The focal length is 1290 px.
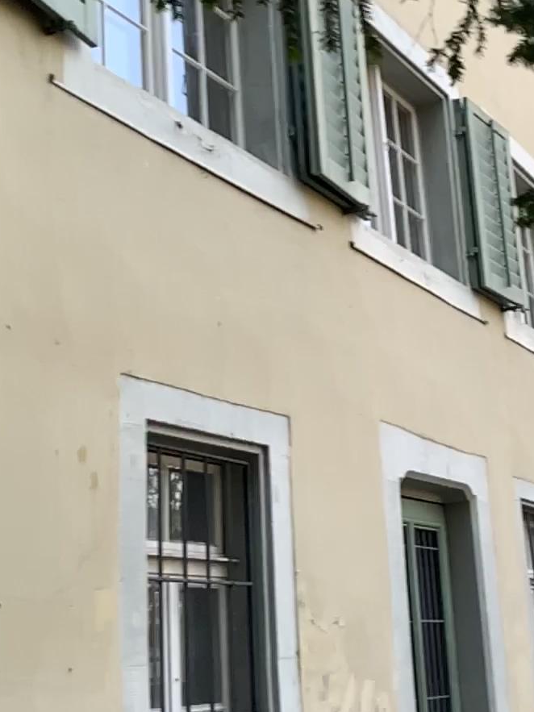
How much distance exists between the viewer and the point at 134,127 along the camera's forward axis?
4.66 meters

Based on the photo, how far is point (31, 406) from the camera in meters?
3.92

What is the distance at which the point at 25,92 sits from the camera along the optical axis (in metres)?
4.12

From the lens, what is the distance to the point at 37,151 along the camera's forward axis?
13.6 feet

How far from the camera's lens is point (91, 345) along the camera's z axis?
4.24 meters

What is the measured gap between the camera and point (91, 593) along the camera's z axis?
4056 mm
